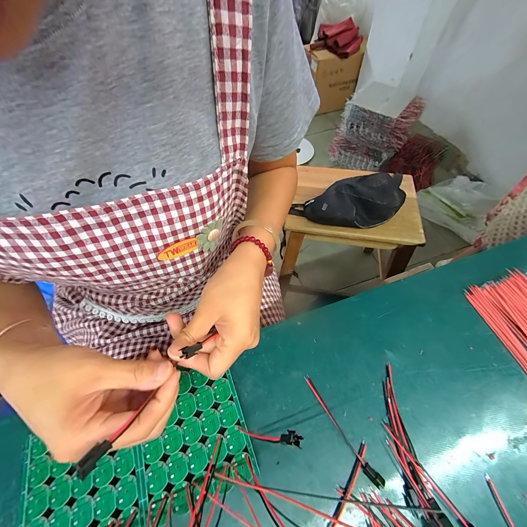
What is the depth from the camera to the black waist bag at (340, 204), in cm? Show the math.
Edge pixels: (289, 213), (404, 192)
Actual size across the line of sight ≈ 31.8 cm
Apparent size = sqrt((404 - 289)^2 + (213 - 192)^2) = 117 px
Focal length ≈ 230 px
Distance = focal length * actual size / apparent size = 230 * 31.8 / 117 = 62.5 cm
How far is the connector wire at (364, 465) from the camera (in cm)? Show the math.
Edge pixels: (305, 381), (383, 487)
Actual size across the line of sight ≈ 12.8 cm
Apparent size = sqrt((383 - 305)^2 + (487 - 381)^2) = 132 px
Distance = focal length * actual size / apparent size = 230 * 12.8 / 132 = 22.3 cm
